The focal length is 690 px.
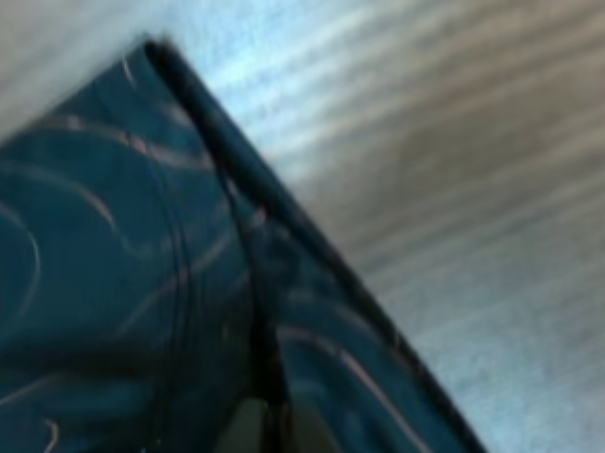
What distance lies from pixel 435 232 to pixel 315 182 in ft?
0.132

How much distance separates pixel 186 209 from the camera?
21.4cm

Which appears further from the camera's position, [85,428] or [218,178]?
[85,428]

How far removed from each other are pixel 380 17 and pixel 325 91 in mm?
27

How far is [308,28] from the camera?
0.199m

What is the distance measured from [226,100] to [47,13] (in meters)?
0.061

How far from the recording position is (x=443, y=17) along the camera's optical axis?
0.196 metres

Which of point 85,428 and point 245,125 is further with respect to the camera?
point 85,428

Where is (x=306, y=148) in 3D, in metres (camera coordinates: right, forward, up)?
(0.001, 0.208, 0.024)

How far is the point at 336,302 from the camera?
0.219 meters

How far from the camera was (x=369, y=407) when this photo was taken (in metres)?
0.225

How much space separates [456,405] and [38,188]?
152mm

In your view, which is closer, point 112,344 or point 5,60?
point 5,60

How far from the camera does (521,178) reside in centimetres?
20.7

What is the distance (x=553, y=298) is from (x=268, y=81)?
0.110 meters

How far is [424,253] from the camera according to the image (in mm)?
215

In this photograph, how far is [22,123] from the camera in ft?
0.693

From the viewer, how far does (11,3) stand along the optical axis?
20.1cm

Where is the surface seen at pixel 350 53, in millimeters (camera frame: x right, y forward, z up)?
(14, 200, 51)

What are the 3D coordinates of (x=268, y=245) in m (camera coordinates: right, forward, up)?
(-0.011, 0.216, -0.006)

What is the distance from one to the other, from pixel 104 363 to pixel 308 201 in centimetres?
8.9
